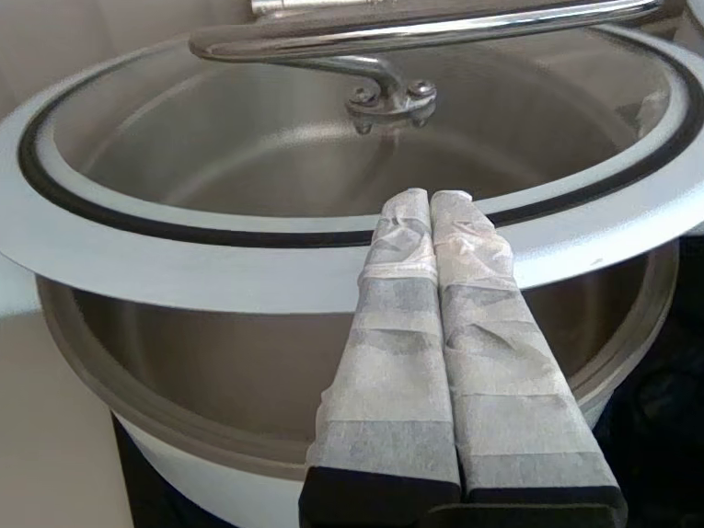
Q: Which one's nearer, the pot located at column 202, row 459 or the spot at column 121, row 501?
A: the pot located at column 202, row 459
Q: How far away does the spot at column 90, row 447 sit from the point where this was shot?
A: 35.1 centimetres
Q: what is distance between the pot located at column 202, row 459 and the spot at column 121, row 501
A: 13.0 centimetres
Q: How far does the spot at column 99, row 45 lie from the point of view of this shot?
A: 45.4 centimetres
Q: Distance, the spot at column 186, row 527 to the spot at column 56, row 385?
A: 13.1 centimetres
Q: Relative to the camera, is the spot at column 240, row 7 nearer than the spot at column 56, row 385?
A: no
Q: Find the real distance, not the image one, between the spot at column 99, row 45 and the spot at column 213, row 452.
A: 35.3 centimetres
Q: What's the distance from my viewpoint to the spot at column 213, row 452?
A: 23.1 centimetres
